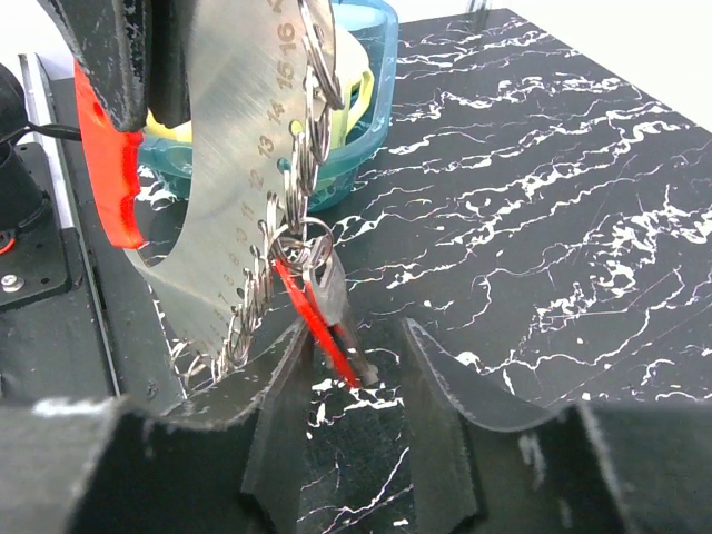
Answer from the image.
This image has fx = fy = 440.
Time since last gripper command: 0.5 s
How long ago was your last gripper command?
My last gripper command was 0.5 s ago.
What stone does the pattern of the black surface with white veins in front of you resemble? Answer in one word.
Marble
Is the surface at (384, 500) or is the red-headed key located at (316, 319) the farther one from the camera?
surface at (384, 500)
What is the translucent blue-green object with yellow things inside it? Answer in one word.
Container
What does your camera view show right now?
Dark gripper jaws are near a small red and silver item hanging among metal rings on a numbered metal plate, with a blue-green container behind on a black, white-veined surface.
